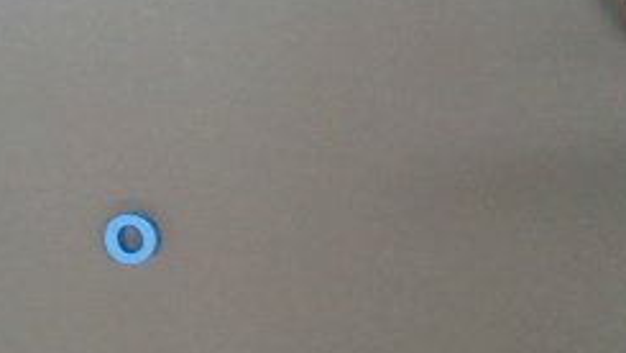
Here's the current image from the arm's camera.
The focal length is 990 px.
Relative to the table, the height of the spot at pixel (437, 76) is 0.0 inches.
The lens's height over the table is 23.8 inches.
